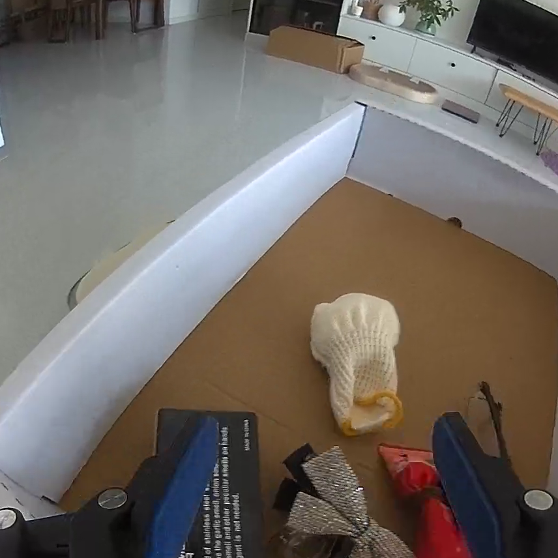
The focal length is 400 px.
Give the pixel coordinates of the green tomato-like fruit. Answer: Green tomato-like fruit not visible
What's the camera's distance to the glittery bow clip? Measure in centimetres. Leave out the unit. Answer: 18.7
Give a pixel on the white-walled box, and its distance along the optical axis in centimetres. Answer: (175,281), 24.1cm
